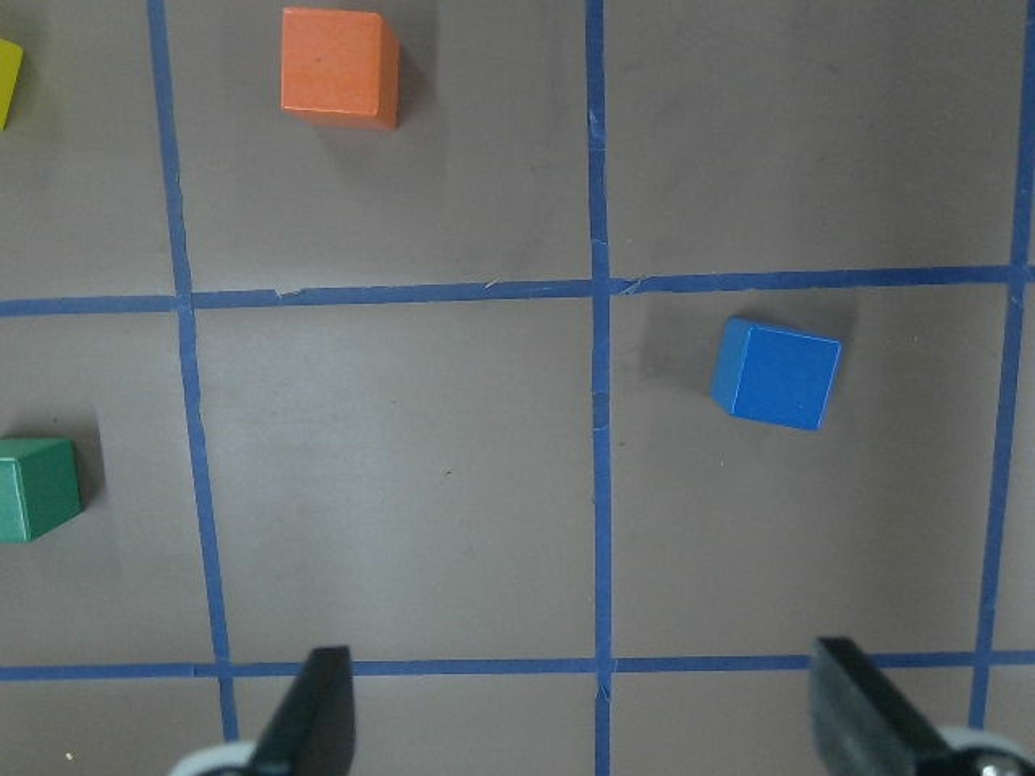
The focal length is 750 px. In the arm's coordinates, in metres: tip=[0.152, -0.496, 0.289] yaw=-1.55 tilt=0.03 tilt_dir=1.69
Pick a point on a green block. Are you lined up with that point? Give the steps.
Green block: pixel (38, 468)
Spot straight below the gripper: (558, 428)
Gap right in the picture ~ -0.299 m
Gap up in the picture ~ -0.012 m
Picture right, in the arm's axes = (cos(yaw), sin(yaw)) = (cos(-1.55), sin(-1.55)) = (0.021, -1.000)
Picture up, in the arm's axes = (-sin(yaw), cos(yaw)) = (1.000, 0.021)
Move = gap right * picture right + gap up * picture up = -0.299 * (0.021, -1.000) + (-0.012) * (1.000, 0.021) = (-0.018, 0.299) m
Target = tip + move = (0.152, -0.496) + (-0.018, 0.299) = (0.134, -0.197) m
Length of the move = sqrt((-0.018)**2 + 0.299**2) = 0.300 m
Lined up (within 0.02 m)? 0.300 >= 0.02, so no
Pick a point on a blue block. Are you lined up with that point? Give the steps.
Blue block: pixel (773, 375)
Spot straight below the gripper: (558, 428)
Gap right in the picture ~ 0.112 m
Gap up in the picture ~ 0.035 m
Picture right, in the arm's axes = (cos(yaw), sin(yaw)) = (cos(-1.55), sin(-1.55)) = (0.021, -1.000)
Picture up, in the arm's axes = (-sin(yaw), cos(yaw)) = (1.000, 0.021)
Move = gap right * picture right + gap up * picture up = 0.112 * (0.021, -1.000) + 0.035 * (1.000, 0.021) = (0.037, -0.111) m
Target = tip + move = (0.152, -0.496) + (0.037, -0.111) = (0.189, -0.607) m
Length of the move = sqrt(0.037**2 + (-0.111)**2) = 0.117 m
Lined up (within 0.02 m)? 0.117 >= 0.02, so no
